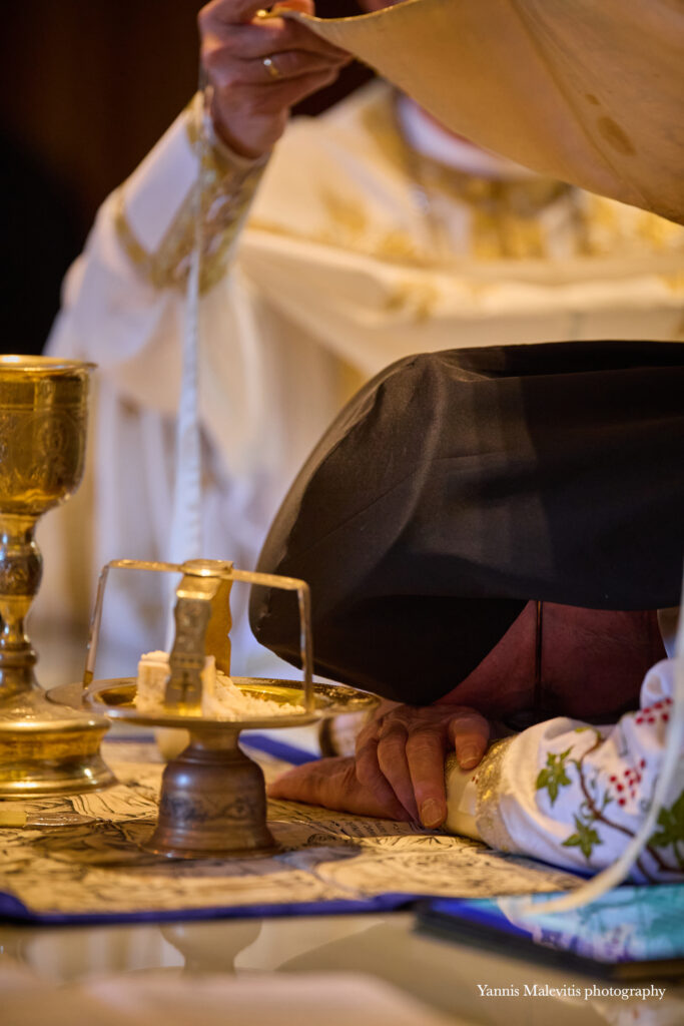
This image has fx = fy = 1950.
How much is the width of the gold trim on vestment at (182, 228), in meters? Answer: 0.12 m
For my lab report, what is the width of the golden metal ornament at (213, 750), in meters? Answer: 0.19 m
Out of the white bread piece at (159, 678) and the hanging cord at (190, 381), which one is the farther away? Answer: the hanging cord
